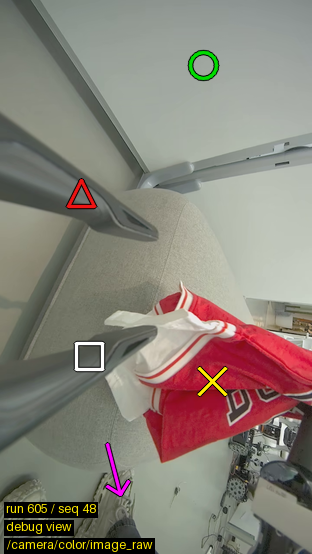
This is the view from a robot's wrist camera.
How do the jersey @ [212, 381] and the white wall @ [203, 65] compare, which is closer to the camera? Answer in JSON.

{"estimate": "jersey"}

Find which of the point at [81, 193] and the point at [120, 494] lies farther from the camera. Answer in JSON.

{"estimate": "point at [120, 494]"}

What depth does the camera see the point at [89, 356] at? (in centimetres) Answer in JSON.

{"estimate_cm": 8}

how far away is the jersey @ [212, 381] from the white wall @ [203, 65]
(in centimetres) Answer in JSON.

{"estimate_cm": 64}

